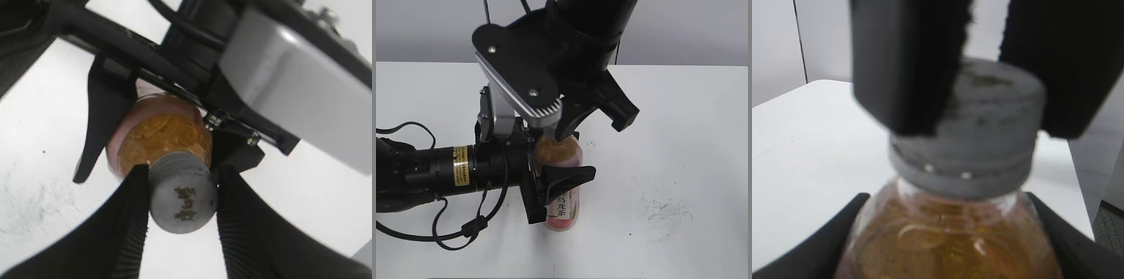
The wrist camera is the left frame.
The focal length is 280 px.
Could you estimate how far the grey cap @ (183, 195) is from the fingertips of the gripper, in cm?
1.0cm
